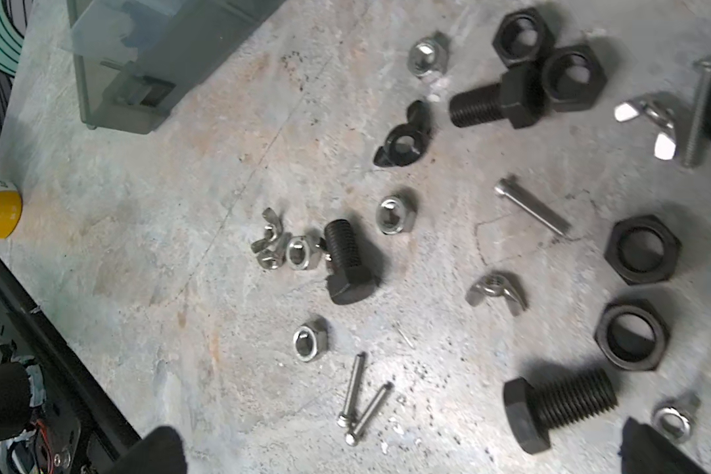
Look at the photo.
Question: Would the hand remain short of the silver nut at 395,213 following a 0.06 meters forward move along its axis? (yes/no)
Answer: yes

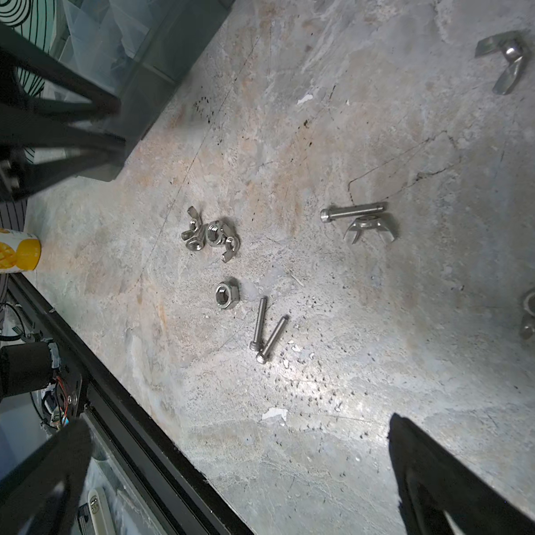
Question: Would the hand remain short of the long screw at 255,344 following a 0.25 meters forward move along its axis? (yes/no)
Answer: no

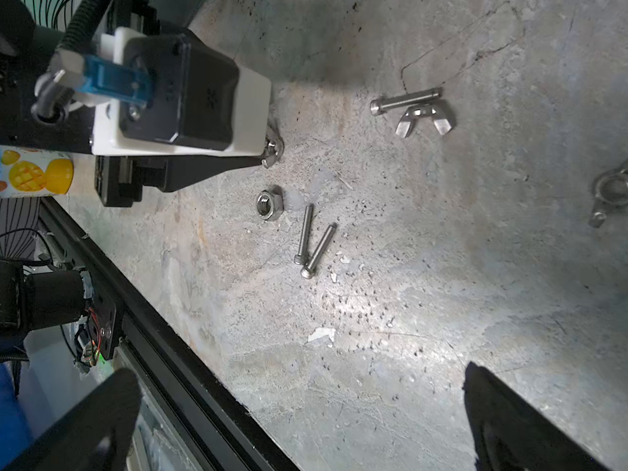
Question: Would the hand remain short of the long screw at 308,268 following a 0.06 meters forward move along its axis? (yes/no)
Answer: yes

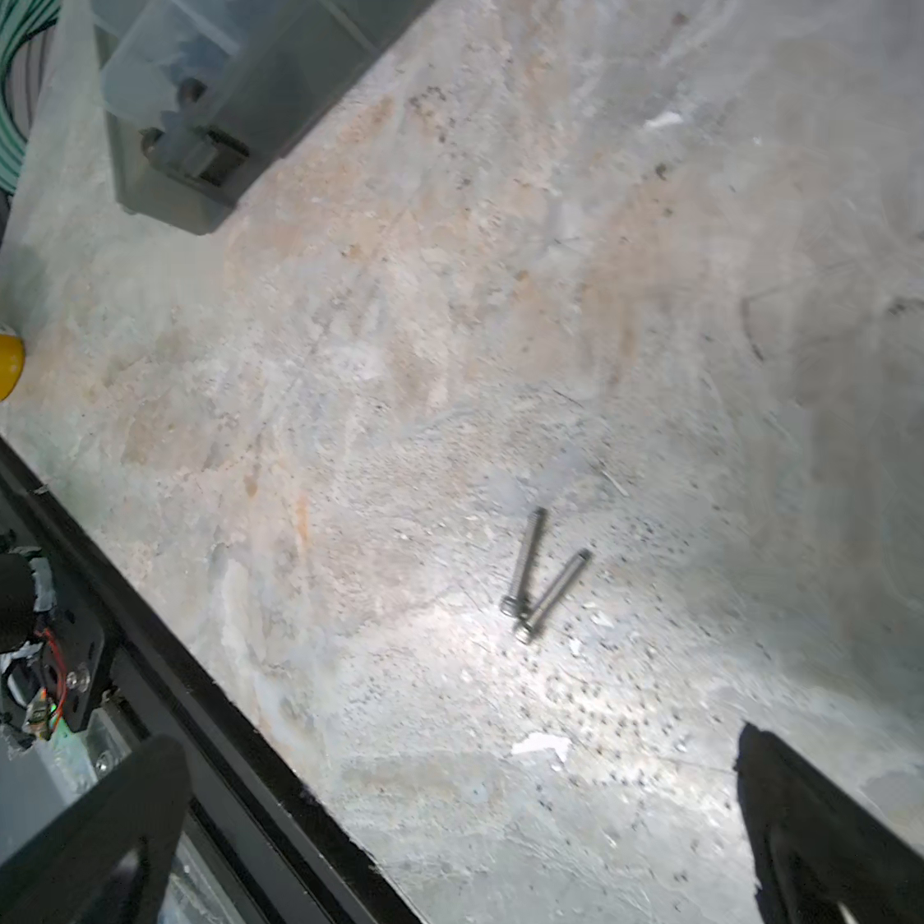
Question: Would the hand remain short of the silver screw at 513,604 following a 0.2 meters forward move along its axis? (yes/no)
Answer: no

